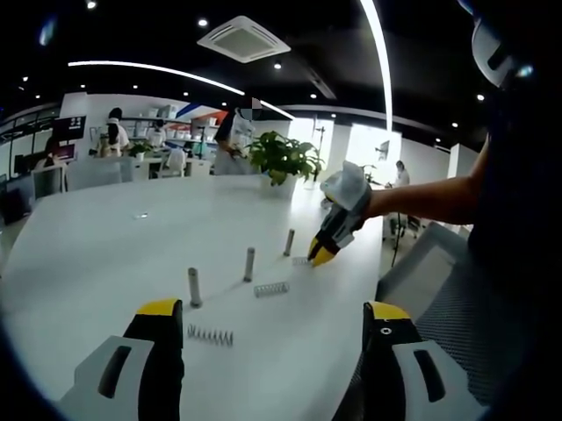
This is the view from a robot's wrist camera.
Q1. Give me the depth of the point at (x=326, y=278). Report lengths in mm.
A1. Roughly 322 mm.

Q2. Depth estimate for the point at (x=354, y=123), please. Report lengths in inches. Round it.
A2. Roughly 175 in.

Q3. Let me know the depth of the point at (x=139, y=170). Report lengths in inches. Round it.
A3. Roughly 84 in.

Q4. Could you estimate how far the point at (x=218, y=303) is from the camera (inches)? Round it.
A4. Roughly 9 in.

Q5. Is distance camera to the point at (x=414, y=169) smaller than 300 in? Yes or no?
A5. Yes.

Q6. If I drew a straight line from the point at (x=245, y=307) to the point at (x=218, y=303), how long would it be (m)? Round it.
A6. Roughly 0.04 m.

